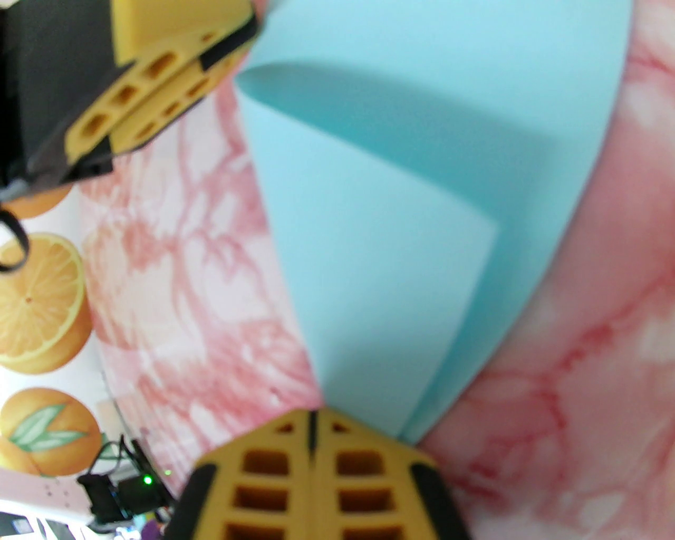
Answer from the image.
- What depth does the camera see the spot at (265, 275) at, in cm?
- Approx. 10.4 centimetres.
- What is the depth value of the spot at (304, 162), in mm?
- Approx. 84 millimetres.
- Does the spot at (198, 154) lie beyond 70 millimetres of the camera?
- Yep.
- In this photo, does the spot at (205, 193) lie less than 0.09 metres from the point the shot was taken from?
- Nope.
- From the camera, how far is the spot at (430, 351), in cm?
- Approx. 6.6 centimetres.
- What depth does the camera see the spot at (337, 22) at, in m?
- Approx. 0.069 metres.
